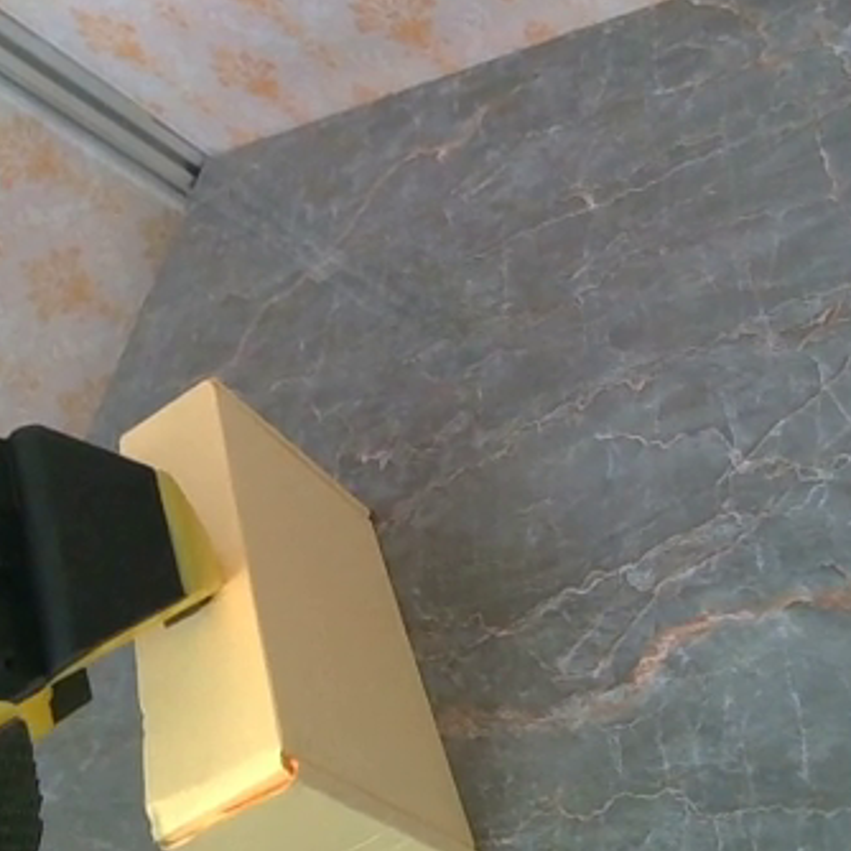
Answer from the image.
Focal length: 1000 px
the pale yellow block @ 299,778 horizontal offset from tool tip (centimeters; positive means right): -4
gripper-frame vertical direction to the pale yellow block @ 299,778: down
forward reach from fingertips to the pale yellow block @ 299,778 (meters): 0.10
